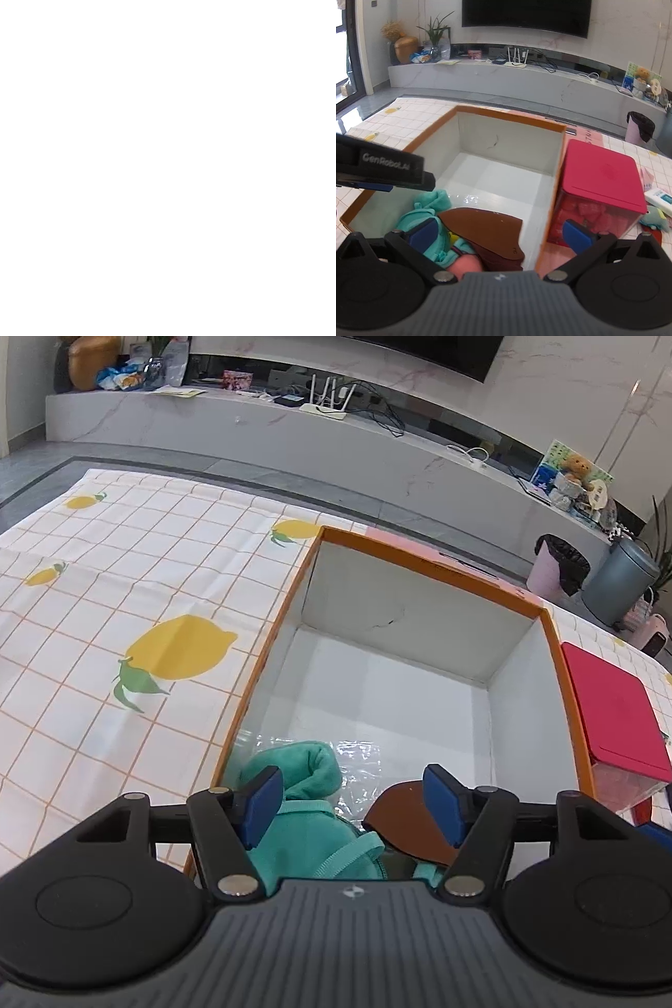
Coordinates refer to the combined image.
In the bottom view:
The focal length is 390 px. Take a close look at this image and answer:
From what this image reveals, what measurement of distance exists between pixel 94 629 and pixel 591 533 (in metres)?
1.926

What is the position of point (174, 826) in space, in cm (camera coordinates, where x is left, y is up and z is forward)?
(4.1, -3.9, 8.6)

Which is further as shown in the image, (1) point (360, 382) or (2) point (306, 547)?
(1) point (360, 382)

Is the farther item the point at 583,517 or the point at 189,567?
the point at 583,517

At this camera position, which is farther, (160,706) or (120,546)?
(120,546)

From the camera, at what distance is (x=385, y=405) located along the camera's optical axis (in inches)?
57.78

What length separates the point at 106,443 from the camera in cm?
150.9

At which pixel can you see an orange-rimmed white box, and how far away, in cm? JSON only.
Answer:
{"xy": [548, 630], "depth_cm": 29.1}

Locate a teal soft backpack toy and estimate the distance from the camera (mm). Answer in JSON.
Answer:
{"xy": [310, 786], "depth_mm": 240}

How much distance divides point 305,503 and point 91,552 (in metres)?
1.180

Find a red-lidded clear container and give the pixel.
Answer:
(615, 713)

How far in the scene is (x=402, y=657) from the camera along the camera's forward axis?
378 mm

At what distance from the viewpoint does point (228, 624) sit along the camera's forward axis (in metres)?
0.354

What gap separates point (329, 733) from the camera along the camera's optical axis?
30.7 cm

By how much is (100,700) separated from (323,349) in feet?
5.991

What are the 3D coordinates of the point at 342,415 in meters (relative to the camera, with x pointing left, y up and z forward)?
(-0.014, 1.121, 1.414)

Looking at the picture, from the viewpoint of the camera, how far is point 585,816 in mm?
76

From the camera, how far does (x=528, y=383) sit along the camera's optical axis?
3.974ft

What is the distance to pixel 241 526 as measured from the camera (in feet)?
1.525

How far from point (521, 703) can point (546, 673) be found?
0.039 metres
